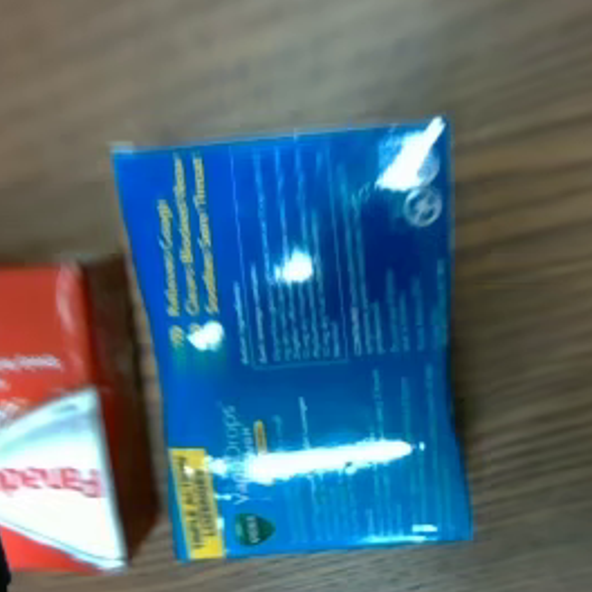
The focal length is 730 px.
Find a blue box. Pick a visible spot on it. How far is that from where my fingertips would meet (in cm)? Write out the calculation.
Where the fingertips would meet: pixel (339, 562), depth ≈ 9.5 cm
Blue box: pixel (290, 227), depth ≈ 17.6 cm
Forward = object depth - fingertip depth = 17.6 - 9.5 = 8.1 cm
Right of the fingertips ≈ -1.2 cm
Down from the fingertips ≈ -5.1 cm
Total distance = sqrt(forward^2 + right^2 + down^2) = sqrt(8.1^2 + (-1.2)^2 + (-5.1)^2) = 9.6 cm
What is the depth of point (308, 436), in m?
0.187
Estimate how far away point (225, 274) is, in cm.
17.8
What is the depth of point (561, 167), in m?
0.198
